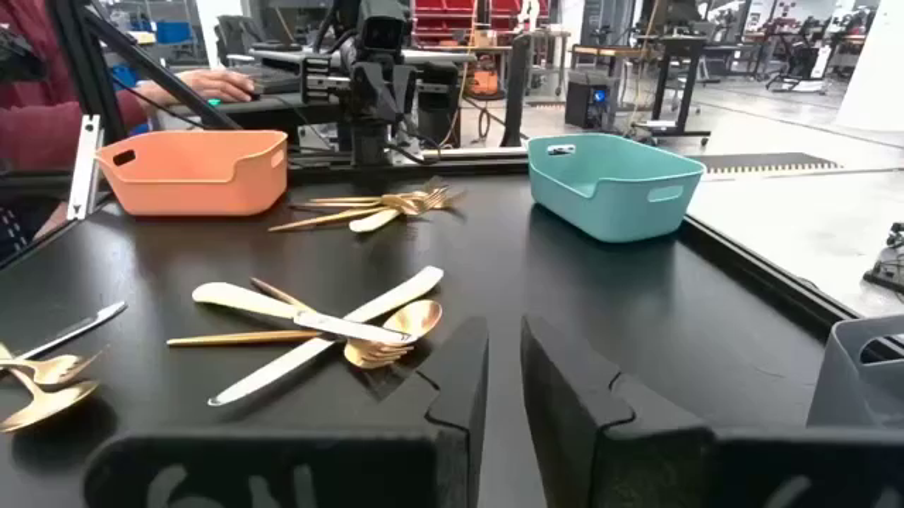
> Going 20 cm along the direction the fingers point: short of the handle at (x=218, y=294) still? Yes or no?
Yes
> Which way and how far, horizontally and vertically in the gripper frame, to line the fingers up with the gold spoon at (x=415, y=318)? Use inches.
Aligning the claw with the gold spoon at (x=415, y=318) in the gripper's frame takes 1.7 in left and 4.3 in down.
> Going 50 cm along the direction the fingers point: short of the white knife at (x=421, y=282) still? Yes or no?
No
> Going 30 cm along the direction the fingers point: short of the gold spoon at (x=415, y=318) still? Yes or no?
No
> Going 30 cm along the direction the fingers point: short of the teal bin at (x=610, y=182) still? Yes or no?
Yes
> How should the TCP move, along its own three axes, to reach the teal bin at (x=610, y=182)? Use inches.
The TCP reaches the teal bin at (x=610, y=182) after a tool-frame translation of 5.7 in right, 1.5 in down and 14.8 in forward.
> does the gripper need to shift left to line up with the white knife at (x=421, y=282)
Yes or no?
Yes
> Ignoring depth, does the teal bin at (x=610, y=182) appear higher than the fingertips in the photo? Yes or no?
Yes.
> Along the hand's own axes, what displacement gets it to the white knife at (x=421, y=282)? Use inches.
Shift 1.8 in left, 4.5 in down and 11.3 in forward.
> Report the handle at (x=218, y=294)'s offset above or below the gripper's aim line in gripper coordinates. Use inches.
The TCP, moving up or down in the end effector's frame to center on the handle at (x=218, y=294), needs to go 4.3 in down.
